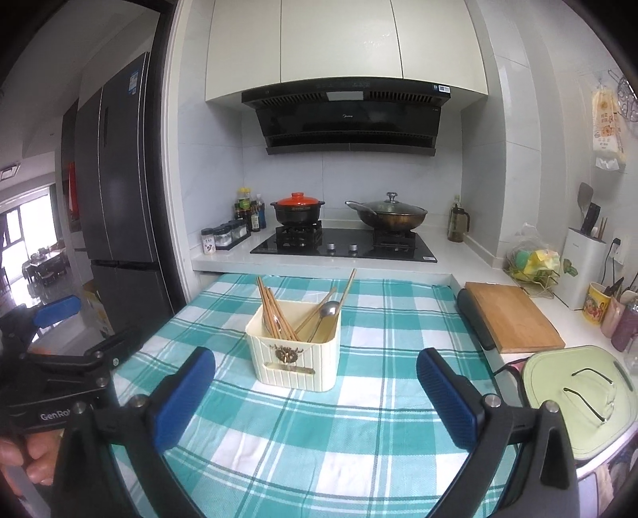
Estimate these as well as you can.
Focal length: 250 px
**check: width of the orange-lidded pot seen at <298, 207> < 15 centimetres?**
No.

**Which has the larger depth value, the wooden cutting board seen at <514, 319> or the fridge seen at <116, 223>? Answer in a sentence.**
Measured from the camera, the farther of the wooden cutting board seen at <514, 319> and the fridge seen at <116, 223> is the fridge.

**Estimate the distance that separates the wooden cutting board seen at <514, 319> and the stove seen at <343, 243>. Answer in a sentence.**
The actual distance between the wooden cutting board seen at <514, 319> and the stove seen at <343, 243> is close to 75.1 centimetres.

